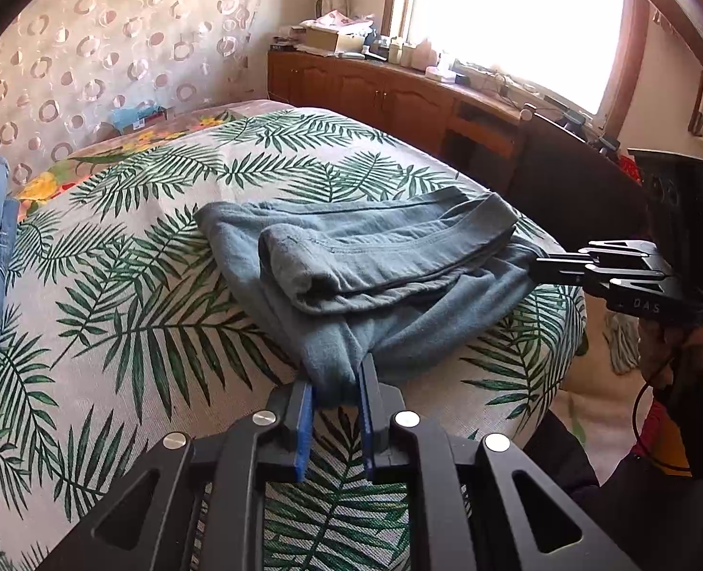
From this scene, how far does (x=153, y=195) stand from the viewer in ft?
0.744

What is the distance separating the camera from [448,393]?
148 millimetres

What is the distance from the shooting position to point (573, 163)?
523 millimetres

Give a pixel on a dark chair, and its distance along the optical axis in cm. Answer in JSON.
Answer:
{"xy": [570, 180], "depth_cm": 55.0}

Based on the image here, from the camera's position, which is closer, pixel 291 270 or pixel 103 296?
pixel 291 270

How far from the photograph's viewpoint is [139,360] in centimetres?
13.1

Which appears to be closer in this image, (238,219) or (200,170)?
(238,219)

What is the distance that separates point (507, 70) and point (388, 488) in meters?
1.789

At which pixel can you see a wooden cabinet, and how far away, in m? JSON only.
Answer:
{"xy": [393, 93], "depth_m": 1.214}

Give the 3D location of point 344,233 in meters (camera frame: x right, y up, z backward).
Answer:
(-0.005, 0.033, -0.186)

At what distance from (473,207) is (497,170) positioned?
4.272ft

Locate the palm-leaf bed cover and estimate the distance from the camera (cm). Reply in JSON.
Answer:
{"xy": [154, 304], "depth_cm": 15.7}

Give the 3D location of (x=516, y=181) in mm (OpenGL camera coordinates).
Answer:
(461, 290, -696)

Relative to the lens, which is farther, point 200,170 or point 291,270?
point 200,170

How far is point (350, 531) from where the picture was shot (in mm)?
96

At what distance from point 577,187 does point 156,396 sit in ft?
2.763

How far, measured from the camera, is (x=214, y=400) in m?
0.127

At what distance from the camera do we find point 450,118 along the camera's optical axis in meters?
1.095

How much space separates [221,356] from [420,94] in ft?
4.569

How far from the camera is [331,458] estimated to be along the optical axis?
11.9cm
